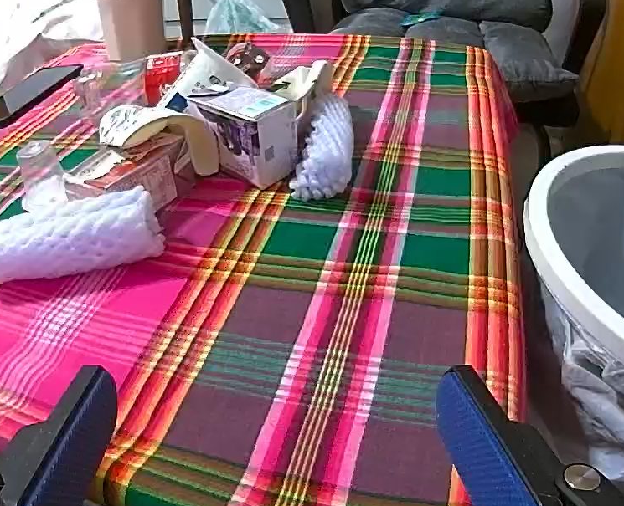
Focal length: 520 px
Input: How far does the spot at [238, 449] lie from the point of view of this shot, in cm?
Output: 18.6 centimeters
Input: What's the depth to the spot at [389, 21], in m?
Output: 0.821 meters
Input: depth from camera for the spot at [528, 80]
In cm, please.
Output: 64.3 centimeters
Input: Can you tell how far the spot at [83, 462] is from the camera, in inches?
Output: 3.5 inches
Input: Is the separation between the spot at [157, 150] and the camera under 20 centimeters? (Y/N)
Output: N
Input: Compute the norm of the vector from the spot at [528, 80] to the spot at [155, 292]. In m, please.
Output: 0.603 meters
